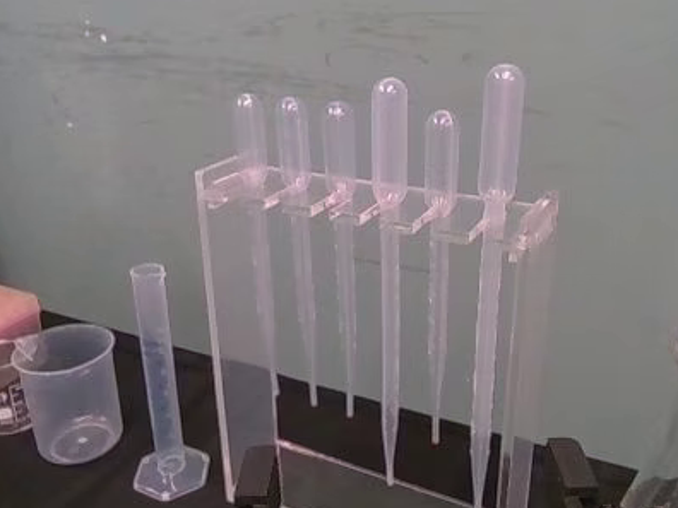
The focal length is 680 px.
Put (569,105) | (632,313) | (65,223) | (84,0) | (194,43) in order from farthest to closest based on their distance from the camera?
1. (65,223)
2. (84,0)
3. (194,43)
4. (632,313)
5. (569,105)

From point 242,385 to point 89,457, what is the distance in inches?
4.77

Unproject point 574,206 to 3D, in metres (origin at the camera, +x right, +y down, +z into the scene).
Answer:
(0.214, -0.044, 0.602)

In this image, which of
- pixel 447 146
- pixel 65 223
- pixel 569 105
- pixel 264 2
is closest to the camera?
pixel 447 146

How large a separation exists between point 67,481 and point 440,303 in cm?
25.1

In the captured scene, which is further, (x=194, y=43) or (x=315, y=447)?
(x=194, y=43)

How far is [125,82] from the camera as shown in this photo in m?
0.81

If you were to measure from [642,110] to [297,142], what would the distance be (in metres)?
0.38

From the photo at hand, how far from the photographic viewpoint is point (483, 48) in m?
0.59

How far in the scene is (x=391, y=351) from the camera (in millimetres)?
313

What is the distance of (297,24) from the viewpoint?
0.67m

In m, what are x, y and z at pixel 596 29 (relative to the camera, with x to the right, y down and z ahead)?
(0.213, -0.186, 0.540)

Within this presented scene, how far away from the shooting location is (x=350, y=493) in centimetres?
37.3

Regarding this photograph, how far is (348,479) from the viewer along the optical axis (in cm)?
38.2

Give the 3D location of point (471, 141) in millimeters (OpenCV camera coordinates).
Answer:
(126, -107, 628)

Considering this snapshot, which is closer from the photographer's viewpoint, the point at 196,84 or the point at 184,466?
the point at 184,466

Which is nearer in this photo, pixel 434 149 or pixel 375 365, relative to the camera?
pixel 434 149

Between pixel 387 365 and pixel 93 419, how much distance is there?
0.20m

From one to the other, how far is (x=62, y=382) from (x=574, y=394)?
1.606 feet

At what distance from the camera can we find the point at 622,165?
56.9 centimetres

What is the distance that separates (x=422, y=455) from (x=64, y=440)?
8.28 inches

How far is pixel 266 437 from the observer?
39.6 centimetres

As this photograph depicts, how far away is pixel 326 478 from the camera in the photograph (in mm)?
384
